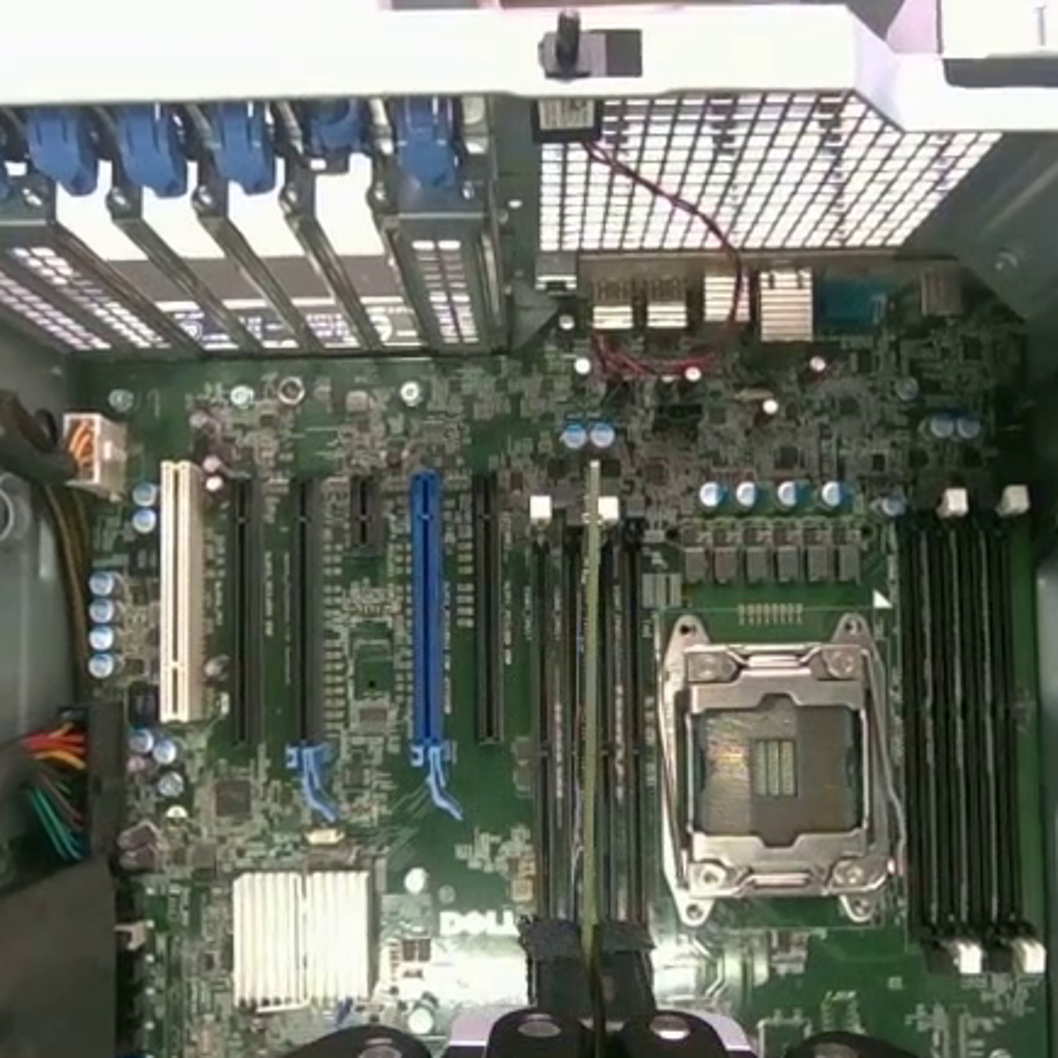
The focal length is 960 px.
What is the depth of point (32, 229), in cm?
22.8
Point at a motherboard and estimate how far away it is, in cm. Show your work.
Location: (339, 609)
Endpoints: (131, 725), (1031, 697)
Size in pixels = √((1031 - 131)² + (725 - 697)²) = 900 px
True size ≈ 30.5 cm
Depth = focal length × true size / size in pixels = 960 × 30.5 / 900 = 32.5 cm
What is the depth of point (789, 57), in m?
0.181
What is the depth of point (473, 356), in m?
0.332
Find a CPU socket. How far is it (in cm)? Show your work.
Location: (777, 784)
Endpoints: (774, 645), (782, 893)
Size in pixels = √((782 - 774)² + (893 - 645)²) = 248 px
True size ≈ 8.2 cm
Depth = focal length × true size / size in pixels = 960 × 8.2 / 248 = 31.7 cm
